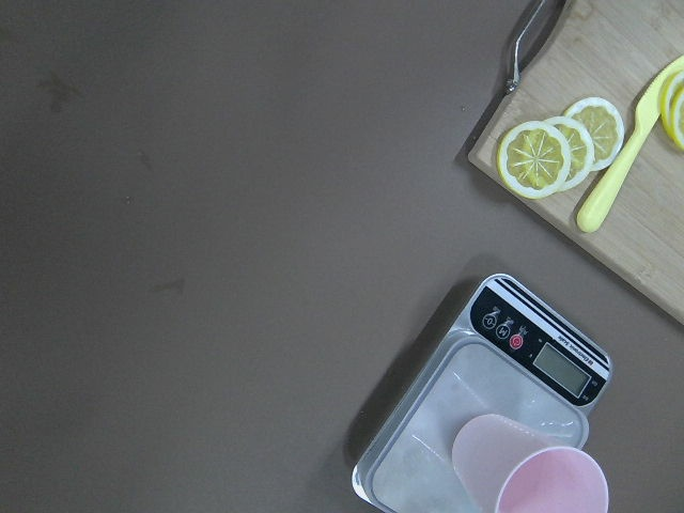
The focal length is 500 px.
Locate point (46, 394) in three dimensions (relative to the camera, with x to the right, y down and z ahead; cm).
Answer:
(-20.4, 9.4, 34.2)

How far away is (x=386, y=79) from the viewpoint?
376 mm

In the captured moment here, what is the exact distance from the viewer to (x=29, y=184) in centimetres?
33.0

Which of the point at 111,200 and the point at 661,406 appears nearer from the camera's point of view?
the point at 111,200

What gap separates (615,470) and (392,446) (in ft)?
0.774

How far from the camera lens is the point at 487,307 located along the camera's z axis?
38.7 cm

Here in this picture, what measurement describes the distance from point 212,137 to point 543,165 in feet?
0.817

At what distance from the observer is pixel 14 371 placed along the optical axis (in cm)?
33.7

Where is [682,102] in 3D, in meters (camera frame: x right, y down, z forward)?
(0.275, -0.127, 0.400)

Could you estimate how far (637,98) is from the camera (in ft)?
1.325

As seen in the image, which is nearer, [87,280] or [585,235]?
[87,280]

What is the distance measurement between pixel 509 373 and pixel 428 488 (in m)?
0.105

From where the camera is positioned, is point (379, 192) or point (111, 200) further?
point (379, 192)

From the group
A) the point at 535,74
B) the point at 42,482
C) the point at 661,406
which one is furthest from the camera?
the point at 661,406

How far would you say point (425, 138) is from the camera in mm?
386

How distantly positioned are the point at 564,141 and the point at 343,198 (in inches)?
6.93

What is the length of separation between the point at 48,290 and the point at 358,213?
0.224 m

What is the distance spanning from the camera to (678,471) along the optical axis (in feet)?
1.527

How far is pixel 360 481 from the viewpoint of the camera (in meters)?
0.369

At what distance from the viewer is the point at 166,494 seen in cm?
36.5

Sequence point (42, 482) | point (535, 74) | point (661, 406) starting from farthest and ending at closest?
point (661, 406)
point (535, 74)
point (42, 482)

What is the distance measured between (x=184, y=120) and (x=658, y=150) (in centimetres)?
37.9

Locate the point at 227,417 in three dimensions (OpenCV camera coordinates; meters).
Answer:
(-0.086, 0.118, 0.371)
